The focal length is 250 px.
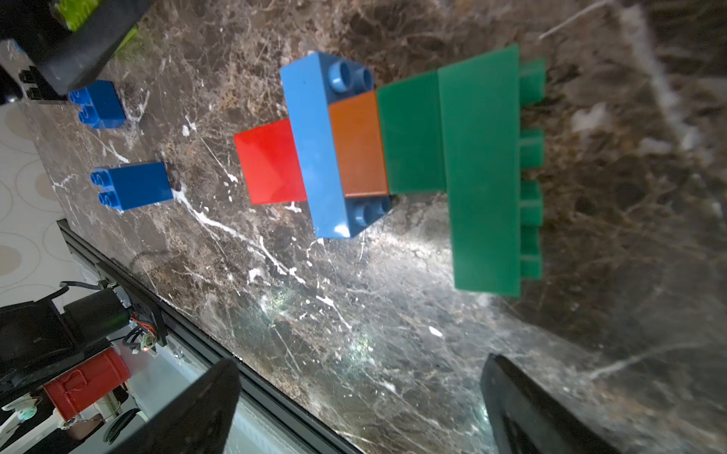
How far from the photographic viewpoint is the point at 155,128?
0.714ft

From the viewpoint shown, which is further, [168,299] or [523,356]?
[168,299]

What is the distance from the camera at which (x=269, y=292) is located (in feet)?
0.67

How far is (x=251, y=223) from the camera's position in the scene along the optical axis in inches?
7.45

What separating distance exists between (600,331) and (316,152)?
0.413ft

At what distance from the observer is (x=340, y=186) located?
0.319ft

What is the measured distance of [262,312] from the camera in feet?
0.72

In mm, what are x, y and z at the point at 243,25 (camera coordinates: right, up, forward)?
(-64, 101, 137)

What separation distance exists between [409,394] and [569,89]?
0.539ft

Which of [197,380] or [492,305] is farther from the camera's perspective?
[492,305]

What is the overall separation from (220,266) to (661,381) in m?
0.28

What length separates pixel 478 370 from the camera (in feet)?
0.42

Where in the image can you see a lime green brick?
[76, 9]

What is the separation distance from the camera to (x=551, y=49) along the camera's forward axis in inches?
3.16

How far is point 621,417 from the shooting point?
102 millimetres

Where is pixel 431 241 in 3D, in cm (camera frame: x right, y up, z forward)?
(3.2, -0.7, 12.0)

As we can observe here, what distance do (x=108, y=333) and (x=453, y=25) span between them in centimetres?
54.3
